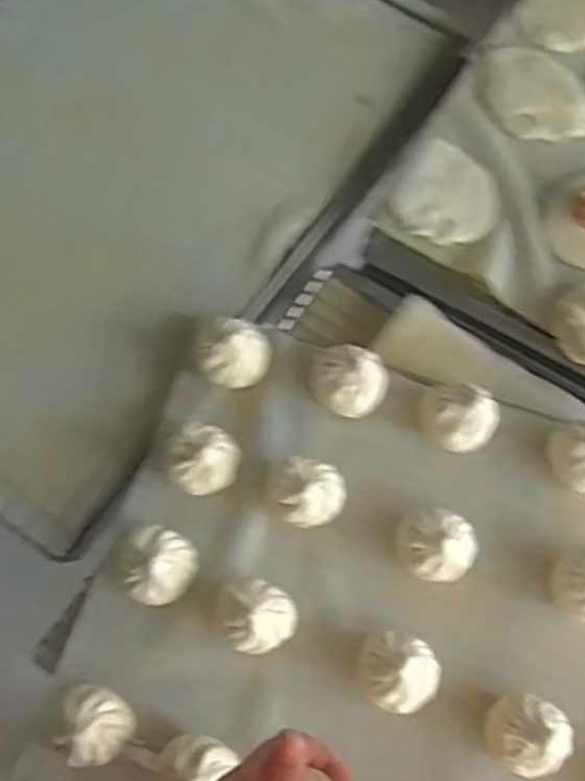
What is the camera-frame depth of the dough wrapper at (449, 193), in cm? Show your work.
Opposite edges: (402, 170), (493, 229)
Real span parallel to the image plane ≈ 9.2 cm
Apparent span = √((493 − 402)² + (229 − 170)²) = 108 px
Focal length ≈ 800 px
Depth = focal length × real span / apparent span = 800 × 9.2 / 108 = 68.1 cm
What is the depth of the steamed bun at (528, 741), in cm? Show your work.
Opposite edges: (483, 736), (574, 736)
Real span parallel to the image plane ≈ 6.2 cm
Apparent span = 574 − 483 = 91 px
Depth = focal length × real span / apparent span = 800 × 6.2 / 91 = 54.5 cm
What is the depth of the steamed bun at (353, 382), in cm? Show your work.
Opposite edges: (308, 382), (389, 382)
Real span parallel to the image plane ≈ 6.3 cm
Apparent span = 389 − 308 = 81 px
Depth = focal length × real span / apparent span = 800 × 6.3 / 81 = 62.2 cm
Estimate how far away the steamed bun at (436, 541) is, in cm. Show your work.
Opposite edges: (394, 546), (479, 546)
Real span parallel to the image plane ≈ 6.2 cm
Apparent span = 479 − 394 = 85 px
Depth = focal length × real span / apparent span = 800 × 6.2 / 85 = 58.4 cm
